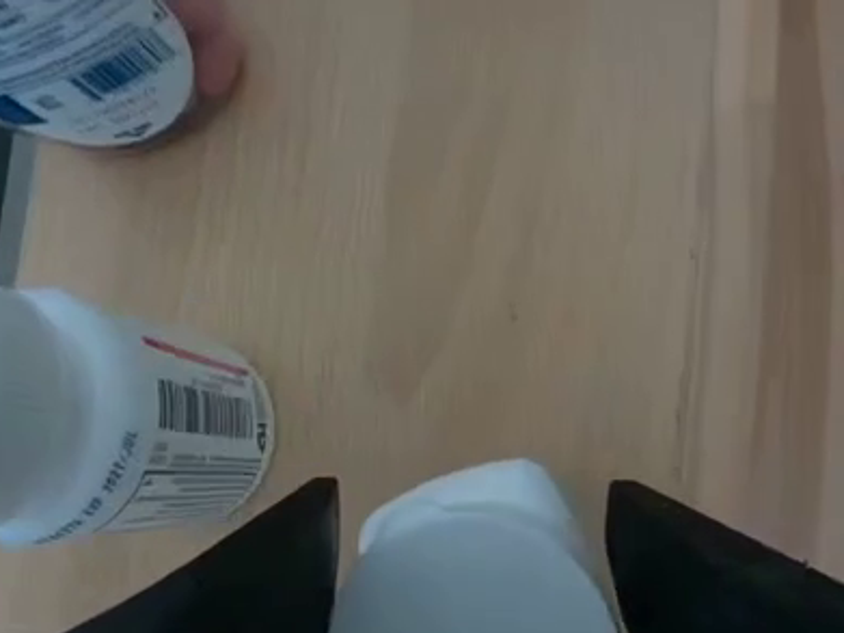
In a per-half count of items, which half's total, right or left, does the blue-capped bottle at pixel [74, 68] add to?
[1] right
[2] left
2
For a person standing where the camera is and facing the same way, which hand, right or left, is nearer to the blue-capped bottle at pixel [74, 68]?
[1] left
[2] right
1
